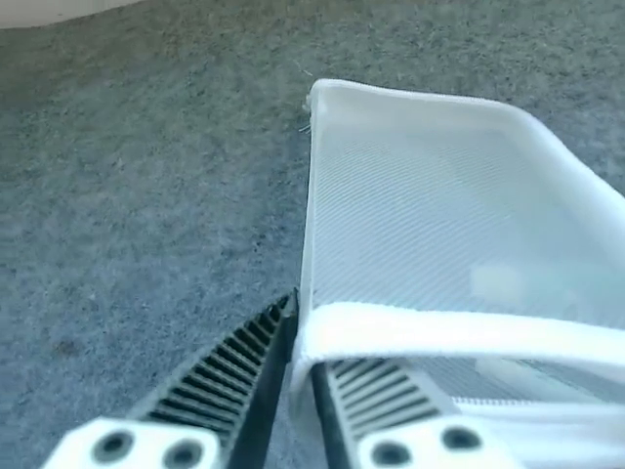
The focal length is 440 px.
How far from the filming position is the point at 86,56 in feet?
1.372

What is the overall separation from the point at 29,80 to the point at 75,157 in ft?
0.456

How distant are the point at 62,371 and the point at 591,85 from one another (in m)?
0.363

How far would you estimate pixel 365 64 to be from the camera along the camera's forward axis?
1.091ft

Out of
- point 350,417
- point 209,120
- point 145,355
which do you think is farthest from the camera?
point 209,120

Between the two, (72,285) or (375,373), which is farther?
(72,285)

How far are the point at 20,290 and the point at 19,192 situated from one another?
0.299 ft

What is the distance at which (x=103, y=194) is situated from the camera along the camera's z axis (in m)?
0.319

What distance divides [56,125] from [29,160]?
38 mm

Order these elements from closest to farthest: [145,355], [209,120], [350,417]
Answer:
[350,417], [145,355], [209,120]

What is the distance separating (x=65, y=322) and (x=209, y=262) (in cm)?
9.4

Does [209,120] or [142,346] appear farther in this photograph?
[209,120]

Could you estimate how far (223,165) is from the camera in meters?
0.309

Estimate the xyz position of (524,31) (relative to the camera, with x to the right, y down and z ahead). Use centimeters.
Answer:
(15.1, -14.3, 31.7)

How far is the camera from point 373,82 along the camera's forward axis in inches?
12.63

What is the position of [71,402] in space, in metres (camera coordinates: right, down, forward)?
(-0.131, 0.093, 0.240)

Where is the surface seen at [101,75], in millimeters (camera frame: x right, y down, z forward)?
(-191, -140, 397)

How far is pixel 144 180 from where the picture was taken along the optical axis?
1.040 feet

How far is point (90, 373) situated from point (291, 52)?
273 mm

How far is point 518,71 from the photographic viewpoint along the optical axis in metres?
0.298

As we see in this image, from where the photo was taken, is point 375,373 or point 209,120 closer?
point 375,373

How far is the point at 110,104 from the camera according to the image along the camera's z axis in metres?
0.372

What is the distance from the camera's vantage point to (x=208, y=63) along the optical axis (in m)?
0.374
